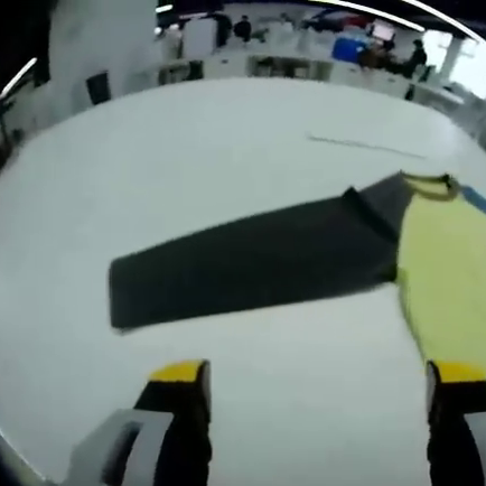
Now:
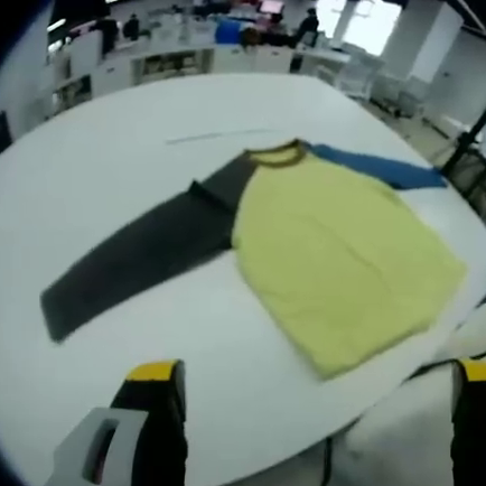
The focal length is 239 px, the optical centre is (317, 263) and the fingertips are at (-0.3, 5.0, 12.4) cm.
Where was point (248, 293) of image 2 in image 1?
[408, 341]
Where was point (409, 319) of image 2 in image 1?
out of view
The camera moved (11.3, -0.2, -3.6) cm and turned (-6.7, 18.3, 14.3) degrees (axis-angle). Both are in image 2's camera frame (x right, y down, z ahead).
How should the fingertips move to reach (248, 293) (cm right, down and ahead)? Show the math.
In image 1: (408, 341)
Lens distortion: too large to triangulate
Depth by eye ~ 27.1 cm
Right of the camera ~ -8.1 cm
Down from the camera ~ 3.6 cm
Offset = (right, down, depth) - fingertips = (-8.1, 3.6, 27.1) - (-0.3, 5.0, 12.4) = (-7.8, -1.4, 14.7) cm
Between the fingers? no
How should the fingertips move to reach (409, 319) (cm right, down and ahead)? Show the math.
In image 1: out of view, so can't triangulate
Depth by eye ~ 31.7 cm
Right of the camera ~ 13.2 cm
Down from the camera ~ 8.1 cm
Offset = (right, down, depth) - fingertips = (13.2, 8.1, 31.7) - (-0.3, 5.0, 12.4) = (13.5, 3.1, 19.3) cm
Between the fingers? no
